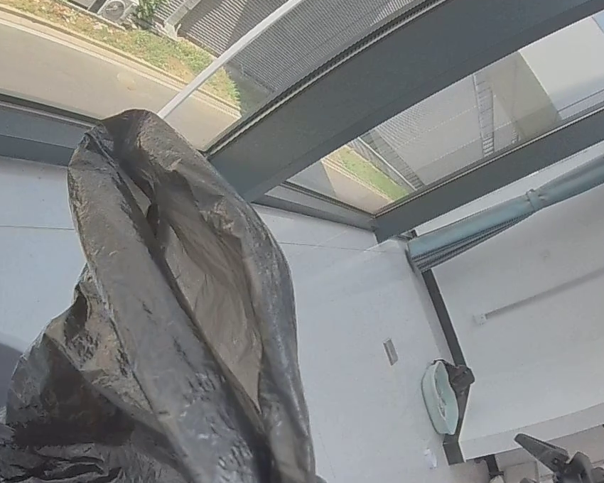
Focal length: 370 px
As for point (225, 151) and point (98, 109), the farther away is point (225, 151).
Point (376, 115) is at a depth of 78.1 cm.
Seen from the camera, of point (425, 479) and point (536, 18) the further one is point (425, 479).
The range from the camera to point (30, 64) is 48.2 cm.
